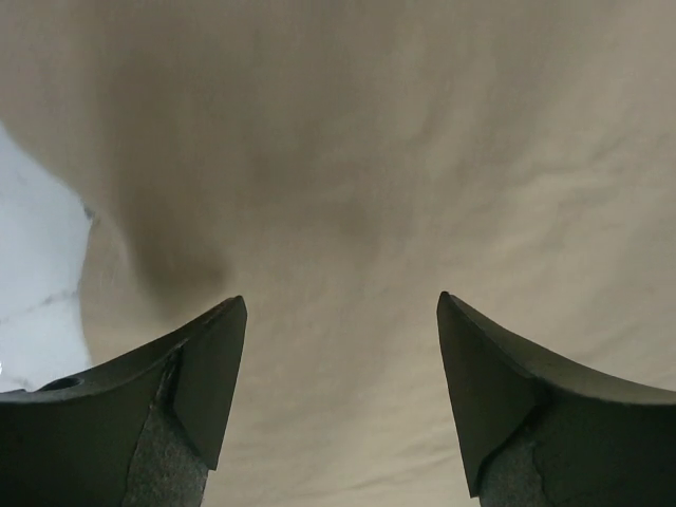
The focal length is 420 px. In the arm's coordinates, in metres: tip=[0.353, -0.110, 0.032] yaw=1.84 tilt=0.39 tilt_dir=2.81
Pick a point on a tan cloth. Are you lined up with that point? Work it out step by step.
Tan cloth: pixel (334, 163)
Spot straight below the gripper: (326, 271)
Offset right in the image ≈ 0.004 m
Offset up in the image ≈ 0.046 m
Image right, in the arm's axes = (cos(yaw), sin(yaw)) = (cos(1.84), sin(1.84)) = (-0.266, 0.964)
Image up, in the arm's axes = (-sin(yaw), cos(yaw)) = (-0.964, -0.266)
Move = offset right · image right + offset up · image up = 0.004 · (-0.266, 0.964) + 0.046 · (-0.964, -0.266) = (-0.045, -0.008) m
Target = tip + move = (0.353, -0.110) + (-0.045, -0.008) = (0.308, -0.118) m
Length of the move = √((-0.045)² + (-0.008)²) = 0.046 m
Lined up (within 0.02 m)? 0.046 ≥ 0.02, so no
